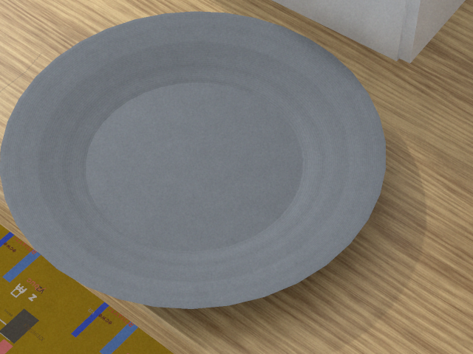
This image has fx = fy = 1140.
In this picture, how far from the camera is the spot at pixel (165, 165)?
Around 0.733 meters.

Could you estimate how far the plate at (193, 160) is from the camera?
Its depth is about 0.736 meters.

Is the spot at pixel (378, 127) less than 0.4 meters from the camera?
No.

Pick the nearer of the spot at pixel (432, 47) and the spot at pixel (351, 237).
The spot at pixel (351, 237) is nearer the lens.

